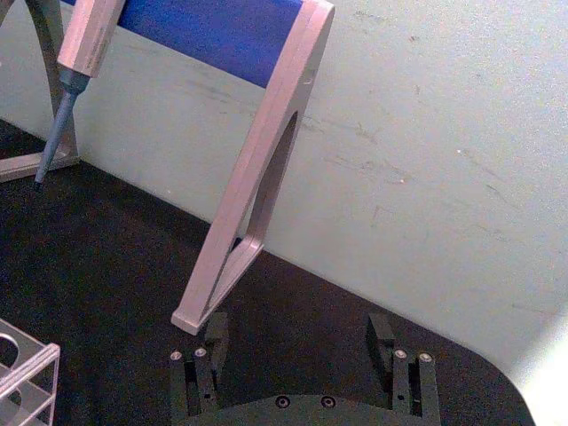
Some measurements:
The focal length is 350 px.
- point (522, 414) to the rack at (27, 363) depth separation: 19.7 centimetres
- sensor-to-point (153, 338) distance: 28.3 centimetres
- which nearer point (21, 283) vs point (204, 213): Point (21, 283)
